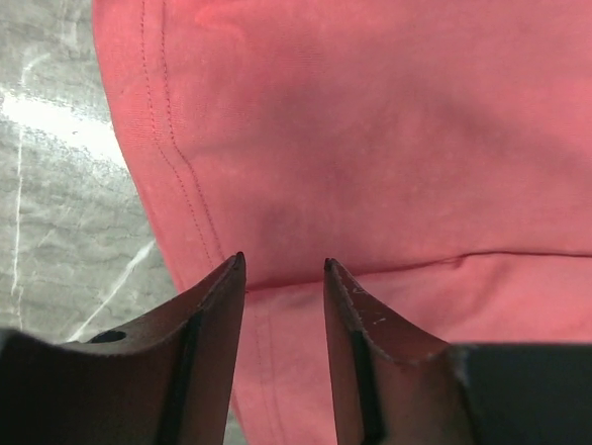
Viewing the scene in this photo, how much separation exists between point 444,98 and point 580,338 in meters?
0.17

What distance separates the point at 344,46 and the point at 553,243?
0.488 ft

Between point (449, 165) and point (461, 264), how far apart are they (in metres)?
0.05

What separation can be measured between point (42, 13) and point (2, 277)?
0.10m

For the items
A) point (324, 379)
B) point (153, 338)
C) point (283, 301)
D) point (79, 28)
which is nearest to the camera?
point (153, 338)

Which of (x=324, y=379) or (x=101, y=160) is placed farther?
(x=324, y=379)

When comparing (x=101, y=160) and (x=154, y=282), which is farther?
(x=154, y=282)

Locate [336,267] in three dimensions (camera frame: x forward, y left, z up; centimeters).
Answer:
(13.1, -1.4, -1.5)

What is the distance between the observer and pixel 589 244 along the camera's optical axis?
8.14 inches

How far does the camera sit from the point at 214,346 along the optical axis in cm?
9.8

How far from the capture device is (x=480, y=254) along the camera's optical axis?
0.655 ft

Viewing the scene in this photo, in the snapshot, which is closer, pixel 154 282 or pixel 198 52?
pixel 198 52

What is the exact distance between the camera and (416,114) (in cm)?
16.3

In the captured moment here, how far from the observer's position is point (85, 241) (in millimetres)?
163

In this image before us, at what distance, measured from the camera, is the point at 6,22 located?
0.13 m

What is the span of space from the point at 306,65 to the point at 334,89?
14 mm

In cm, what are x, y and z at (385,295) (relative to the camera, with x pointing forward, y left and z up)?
(19.7, -4.5, -3.6)

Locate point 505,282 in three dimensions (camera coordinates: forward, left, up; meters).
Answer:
(0.207, -0.111, -0.032)

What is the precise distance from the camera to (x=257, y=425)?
220mm

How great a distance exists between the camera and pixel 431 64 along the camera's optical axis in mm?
156

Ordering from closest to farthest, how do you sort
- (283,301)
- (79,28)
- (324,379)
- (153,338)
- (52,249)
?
(153,338) < (79,28) < (52,249) < (283,301) < (324,379)

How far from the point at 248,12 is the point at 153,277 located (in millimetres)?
114

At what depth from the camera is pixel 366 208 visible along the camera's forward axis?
0.18 metres
